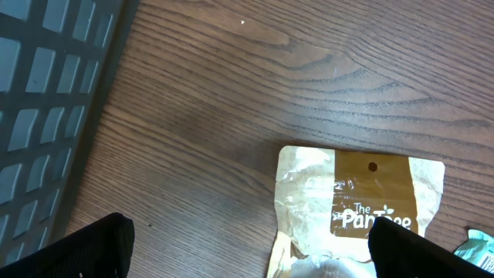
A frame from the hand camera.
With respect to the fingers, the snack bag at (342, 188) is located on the right.
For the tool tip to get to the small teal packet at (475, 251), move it 209 mm to the right, 119 mm down and 89 mm forward.
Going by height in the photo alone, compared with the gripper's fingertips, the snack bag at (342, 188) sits higher.
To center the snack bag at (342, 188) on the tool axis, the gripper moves 72 mm to the right and 45 mm down.
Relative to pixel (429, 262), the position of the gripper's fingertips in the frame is higher.
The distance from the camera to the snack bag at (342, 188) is 191 mm.
